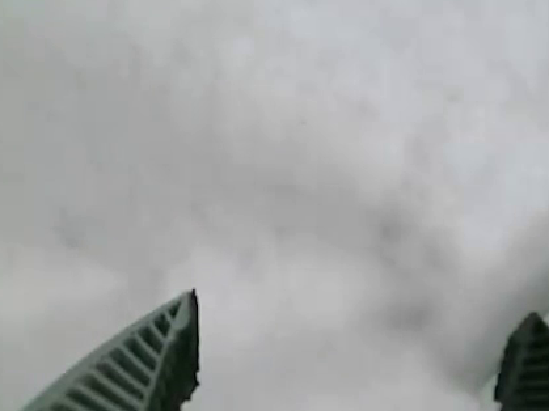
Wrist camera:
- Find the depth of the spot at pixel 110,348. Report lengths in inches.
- 3.9 inches
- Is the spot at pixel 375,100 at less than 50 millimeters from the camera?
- no
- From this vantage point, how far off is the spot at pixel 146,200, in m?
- 0.127 meters
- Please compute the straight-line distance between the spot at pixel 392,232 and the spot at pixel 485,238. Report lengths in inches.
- 0.8 inches
